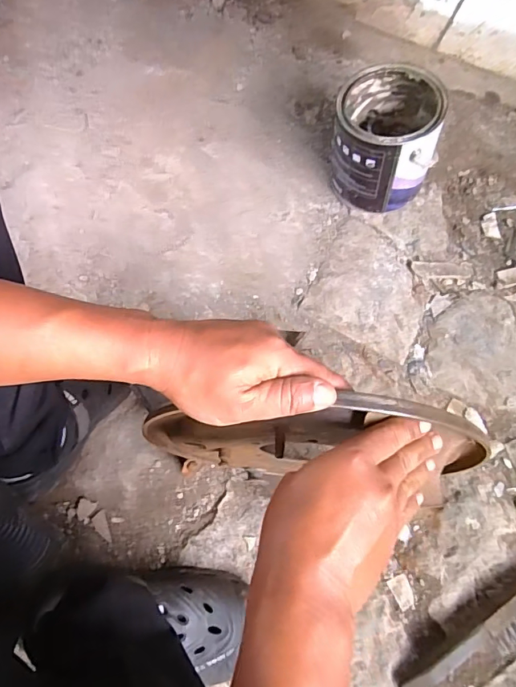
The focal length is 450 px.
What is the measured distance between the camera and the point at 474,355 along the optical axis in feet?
2.235

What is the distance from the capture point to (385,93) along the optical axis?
67.0 cm

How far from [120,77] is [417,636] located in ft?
3.293

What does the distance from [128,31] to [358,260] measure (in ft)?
2.056

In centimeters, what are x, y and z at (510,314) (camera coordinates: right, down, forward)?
(38.1, -4.4, 69.1)

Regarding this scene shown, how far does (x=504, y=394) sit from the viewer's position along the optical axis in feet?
2.189

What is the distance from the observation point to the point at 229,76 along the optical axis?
32.09 inches

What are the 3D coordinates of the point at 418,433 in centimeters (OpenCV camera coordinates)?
(11.3, 6.4, 32.0)

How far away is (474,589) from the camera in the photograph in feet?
1.886

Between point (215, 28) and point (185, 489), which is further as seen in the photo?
point (215, 28)

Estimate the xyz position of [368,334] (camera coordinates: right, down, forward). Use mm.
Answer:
(165, -14, 679)

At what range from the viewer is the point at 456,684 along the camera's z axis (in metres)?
0.545

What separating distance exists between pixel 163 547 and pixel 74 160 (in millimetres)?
636

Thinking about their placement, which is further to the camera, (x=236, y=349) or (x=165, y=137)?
(x=165, y=137)

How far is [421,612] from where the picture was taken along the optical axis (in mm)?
568

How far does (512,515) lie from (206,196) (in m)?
0.661

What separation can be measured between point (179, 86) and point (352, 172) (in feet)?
1.265

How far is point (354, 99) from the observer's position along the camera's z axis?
2.203 ft

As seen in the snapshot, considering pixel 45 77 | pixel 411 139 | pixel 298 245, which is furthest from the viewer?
pixel 45 77

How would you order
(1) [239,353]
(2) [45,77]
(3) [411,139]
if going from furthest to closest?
(2) [45,77], (3) [411,139], (1) [239,353]

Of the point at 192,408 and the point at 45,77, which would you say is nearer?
the point at 192,408

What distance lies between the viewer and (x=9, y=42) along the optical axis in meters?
0.834

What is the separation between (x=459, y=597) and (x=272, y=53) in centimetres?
92.8
